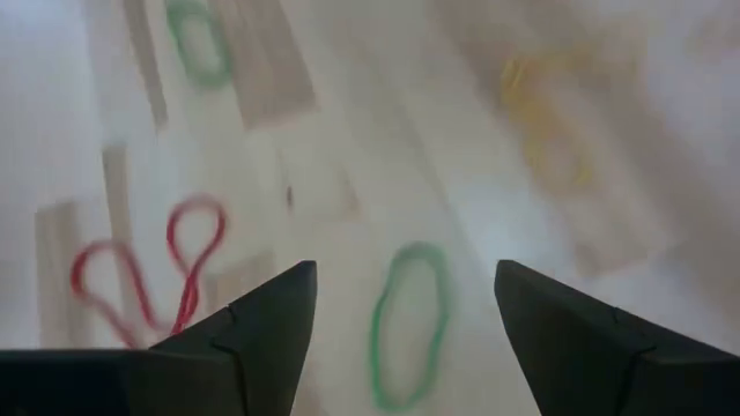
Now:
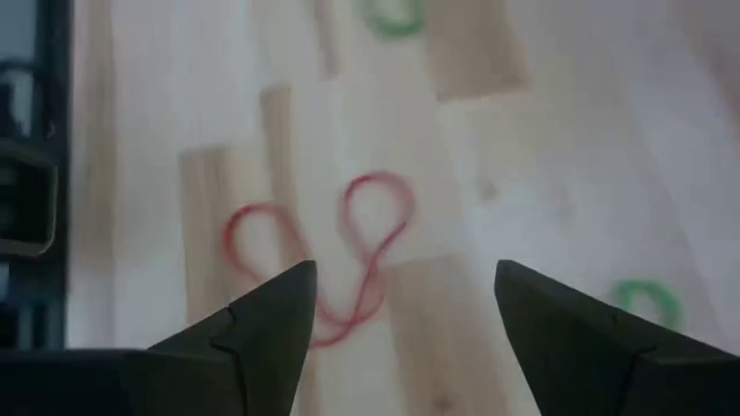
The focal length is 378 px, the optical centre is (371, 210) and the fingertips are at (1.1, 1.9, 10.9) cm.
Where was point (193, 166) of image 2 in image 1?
[47, 223]
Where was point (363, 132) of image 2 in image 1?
[186, 165]
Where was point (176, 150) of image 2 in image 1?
[32, 210]
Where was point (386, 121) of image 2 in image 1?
[205, 153]
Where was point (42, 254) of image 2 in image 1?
out of view
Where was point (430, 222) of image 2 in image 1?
[242, 231]
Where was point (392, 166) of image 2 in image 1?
[210, 190]
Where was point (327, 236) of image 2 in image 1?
[158, 259]
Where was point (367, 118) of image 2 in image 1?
[189, 154]
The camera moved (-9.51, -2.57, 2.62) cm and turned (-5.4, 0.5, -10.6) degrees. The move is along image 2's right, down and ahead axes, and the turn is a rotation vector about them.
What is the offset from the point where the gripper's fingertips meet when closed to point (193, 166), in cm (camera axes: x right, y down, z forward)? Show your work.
Same point in image 1: (47, 223)
Lens distortion: small
Corrected for the turn = (47, 223) rotated by (5.4, -0.5, 10.6) degrees = (45, 126)
Parallax in x = 45 - 193 = -148 px
Pixels from centre = 45 - 371 = -326 px
Depth = (focal length * move right - pixels from centre * move ahead) / parallax = (378 * (-9.51) - (-326) * 2.62) / (-148) = (-3594.78 - (-854.12)) / (-148) = -2740.66 / (-148) = 18.5 cm
Right of the camera = (x - centre x) * depth / focal length = (193 - 371) * 18.5 / 378 = -8.7 cm
Down from the camera = (y - centre y) * depth / focal length = (166 - 210) * 18.5 / 378 = -2.2 cm
Offset = (right, down, depth) - fingertips = (-8.7, -2.2, 18.5) - (1.1, 1.9, 10.9) = (-9.8, -4.1, 7.6) cm
Would the fingertips close on that exact spot? no
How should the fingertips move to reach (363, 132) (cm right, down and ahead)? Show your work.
Same point in image 1: (186, 165)
Lens distortion: small
Corrected for the turn = (186, 165) rotated by (5.4, -0.5, 10.6) degrees = (193, 94)
Parallax in x = 193 - 363 = -170 px
Pixels from centre = 193 - 371 = -178 px
Depth = (focal length * move right - pixels from centre * move ahead) / parallax = (378 * (-9.51) - (-178) * 2.62) / (-170) = (-3594.78 - (-466.36)) / (-170) = -3128.42 / (-170) = 18.4 cm
Right of the camera = (x - centre x) * depth / focal length = (363 - 371) * 18.4 / 378 = -0.4 cm
Down from the camera = (y - centre y) * depth / focal length = (132 - 210) * 18.4 / 378 = -3.8 cm
Offset = (right, down, depth) - fingertips = (-0.4, -3.8, 18.4) - (1.1, 1.9, 10.9) = (-1.5, -5.7, 7.5) cm
Would the fingertips close on that exact spot? no
